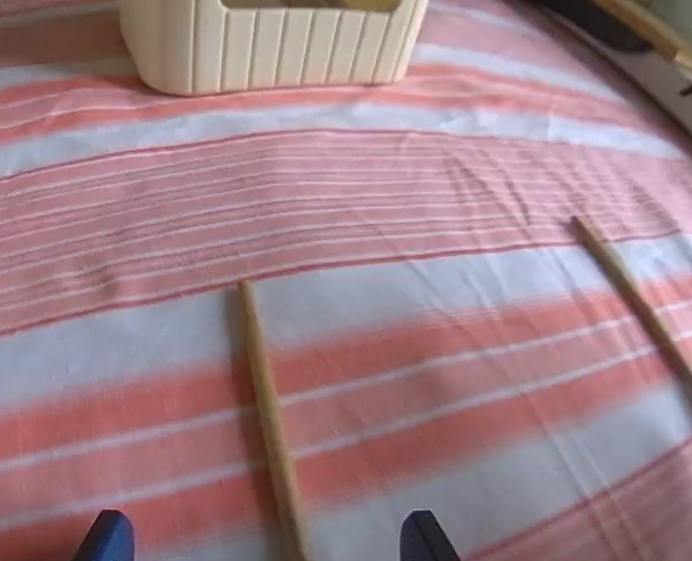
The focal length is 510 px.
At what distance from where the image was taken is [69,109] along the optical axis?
0.218 m

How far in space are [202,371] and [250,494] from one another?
0.040 m

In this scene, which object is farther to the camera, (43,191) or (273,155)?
(273,155)

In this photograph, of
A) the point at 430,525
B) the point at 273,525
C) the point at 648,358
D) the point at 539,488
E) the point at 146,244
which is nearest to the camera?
the point at 430,525

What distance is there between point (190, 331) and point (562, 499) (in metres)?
0.135

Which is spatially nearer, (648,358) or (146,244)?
(146,244)

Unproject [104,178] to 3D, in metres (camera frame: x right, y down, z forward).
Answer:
(-0.096, -0.045, 0.191)

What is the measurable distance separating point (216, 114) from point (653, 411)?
0.238m

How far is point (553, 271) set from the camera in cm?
22.3

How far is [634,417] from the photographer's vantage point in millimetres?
183

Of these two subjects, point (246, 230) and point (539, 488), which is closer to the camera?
point (539, 488)

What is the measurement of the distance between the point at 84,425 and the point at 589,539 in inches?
6.51

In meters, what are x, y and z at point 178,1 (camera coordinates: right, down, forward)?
(-0.069, -0.133, 0.203)

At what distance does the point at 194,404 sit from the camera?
140mm

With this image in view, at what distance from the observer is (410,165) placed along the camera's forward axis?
244 millimetres

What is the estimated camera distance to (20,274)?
0.153 m

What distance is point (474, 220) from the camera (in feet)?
0.752

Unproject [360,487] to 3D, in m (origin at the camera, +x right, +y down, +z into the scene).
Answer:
(0.005, 0.058, 0.136)

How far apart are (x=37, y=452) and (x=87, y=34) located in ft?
0.904

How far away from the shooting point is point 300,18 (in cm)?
23.6

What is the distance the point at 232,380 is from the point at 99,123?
0.149m

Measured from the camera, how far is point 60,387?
5.18 inches

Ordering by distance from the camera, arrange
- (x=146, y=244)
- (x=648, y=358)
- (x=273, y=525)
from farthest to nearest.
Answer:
(x=648, y=358) > (x=146, y=244) > (x=273, y=525)
